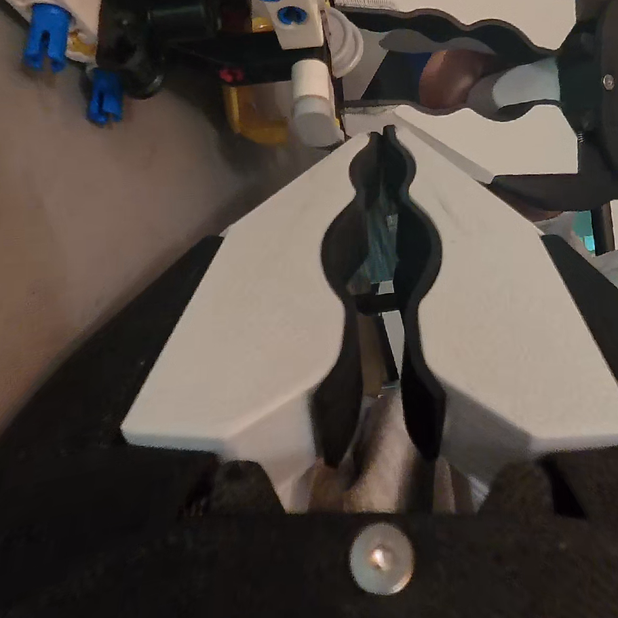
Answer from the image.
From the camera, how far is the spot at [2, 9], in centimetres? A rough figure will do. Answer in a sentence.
From the viewpoint of this photo, the spot at [2, 9] is 8 cm away.
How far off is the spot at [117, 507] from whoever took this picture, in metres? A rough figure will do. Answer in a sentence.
The camera is separated from the spot at [117, 507] by 0.07 m.
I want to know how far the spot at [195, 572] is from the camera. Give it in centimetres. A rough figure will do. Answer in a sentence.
The camera sees the spot at [195, 572] at a depth of 6 cm.
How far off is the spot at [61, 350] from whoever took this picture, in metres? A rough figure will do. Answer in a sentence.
Seen from the camera, the spot at [61, 350] lies at a depth of 0.09 m.
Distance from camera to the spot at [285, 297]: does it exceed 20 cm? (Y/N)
N
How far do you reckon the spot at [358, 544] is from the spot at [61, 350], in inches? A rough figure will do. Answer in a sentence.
Measured point to point, the spot at [358, 544] and the spot at [61, 350] are 2 in apart.
